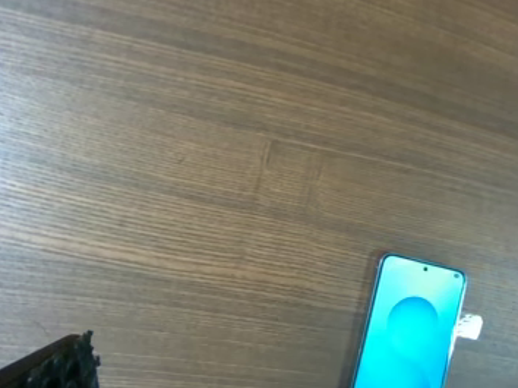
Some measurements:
Along the tool axis, the small white scrap sits beyond the tool tip by twenty-one centimetres.
The distance separating the phone from the fingertips is twenty-six centimetres.
